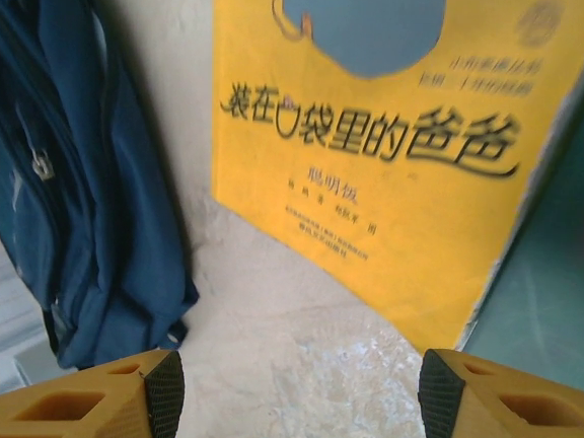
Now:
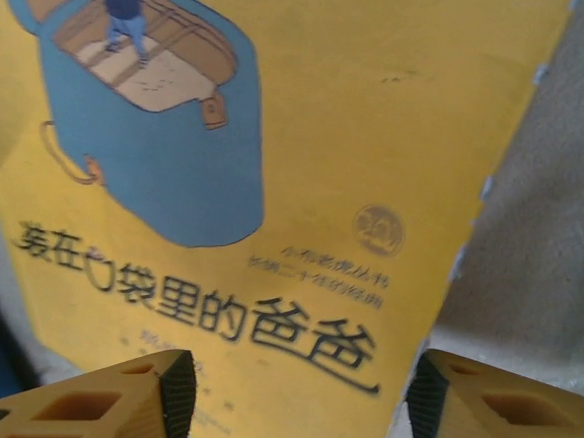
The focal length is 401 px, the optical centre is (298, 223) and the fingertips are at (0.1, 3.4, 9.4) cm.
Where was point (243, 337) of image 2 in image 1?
[400, 154]
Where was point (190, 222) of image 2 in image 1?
[375, 56]
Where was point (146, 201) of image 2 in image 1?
[342, 45]
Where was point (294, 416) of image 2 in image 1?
[432, 224]
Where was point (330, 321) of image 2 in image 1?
[481, 120]
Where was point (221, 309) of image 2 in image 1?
[385, 132]
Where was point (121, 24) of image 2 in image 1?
out of view
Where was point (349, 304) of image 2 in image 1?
[501, 98]
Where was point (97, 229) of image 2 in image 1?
[295, 80]
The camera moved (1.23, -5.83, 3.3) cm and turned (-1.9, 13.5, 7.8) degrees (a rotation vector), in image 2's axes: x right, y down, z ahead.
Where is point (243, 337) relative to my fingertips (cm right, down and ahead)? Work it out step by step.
Same point in image 1: (400, 154)
Lens distortion: small
Corrected for the turn = (400, 154) rotated by (1.9, -13.5, -7.8) degrees = (293, 136)
Shift in y = 136 - 337 = -201 px
Pixels from centre = 136 - 223 = -87 px
Depth = (focal length · move down - pixels from centre · move ahead) / shift = (401 · (-5.83) - (-87) · 3.3) / (-201) = (-2337.83 - (-287.1)) / (-201) = -2050.73 / (-201) = 10.2 cm
Right of the camera = (x - centre x) · depth / focal length = (243 - 298) · 10.2 / 401 = -1.4 cm
Down from the camera = (y - centre y) · depth / focal length = (337 - 223) · 10.2 / 401 = 2.9 cm
From the fingertips = (right, down, depth) - fingertips = (-1.4, 2.9, 10.2) - (0.1, 3.4, 9.4) = (-1.5, -0.5, 0.8) cm
Would closing now pinch that exact spot? maybe
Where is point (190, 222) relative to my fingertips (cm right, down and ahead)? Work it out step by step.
Same point in image 1: (375, 56)
Lens distortion: small
Corrected for the turn = (375, 56) rotated by (1.9, -13.5, -7.8) degrees = (256, 39)
Shift in y = 39 - 222 = -183 px
Pixels from centre = 39 - 223 = -184 px
Depth = (focal length · move down - pixels from centre · move ahead) / shift = (401 · (-5.83) - (-184) · 3.3) / (-183) = (-2337.83 - (-607.2)) / (-183) = -1730.63 / (-183) = 9.5 cm
Right of the camera = (x - centre x) · depth / focal length = (190 - 298) · 9.5 / 401 = -2.6 cm
Down from the camera = (y - centre y) · depth / focal length = (222 - 223) · 9.5 / 401 = 0.0 cm
From the fingertips = (right, down, depth) - fingertips = (-2.6, 0.0, 9.5) - (0.1, 3.4, 9.4) = (-2.7, -3.4, 0.1) cm
Would closing now pinch that exact spot? no
